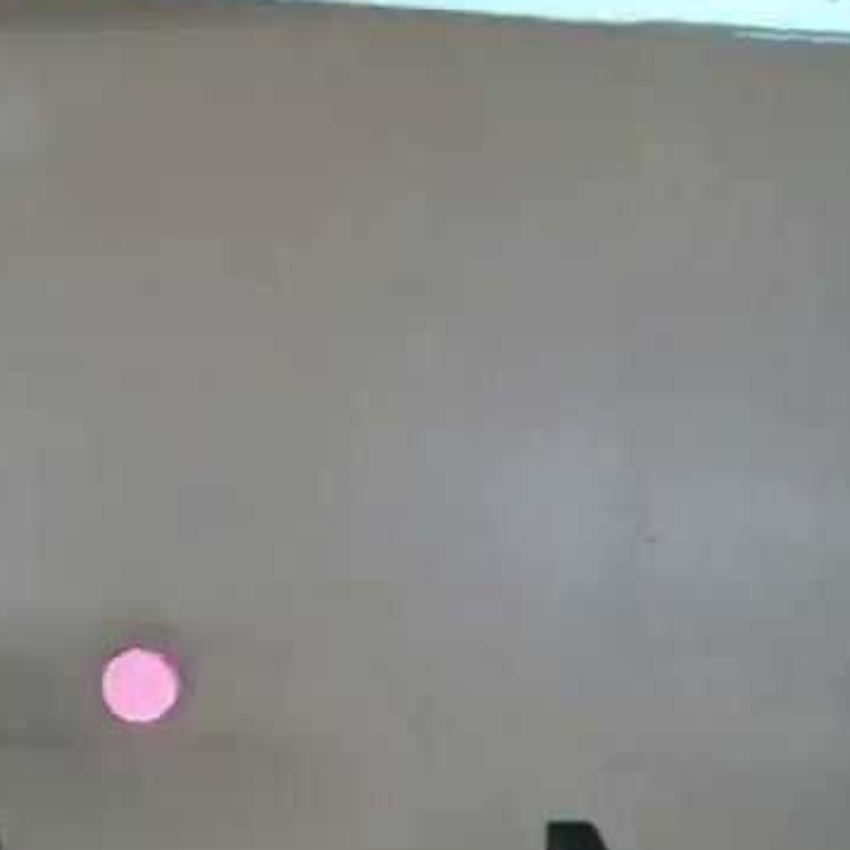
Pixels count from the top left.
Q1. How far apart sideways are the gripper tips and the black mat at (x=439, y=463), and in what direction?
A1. black mat not found

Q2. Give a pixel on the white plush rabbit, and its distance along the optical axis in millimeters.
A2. not in this picture

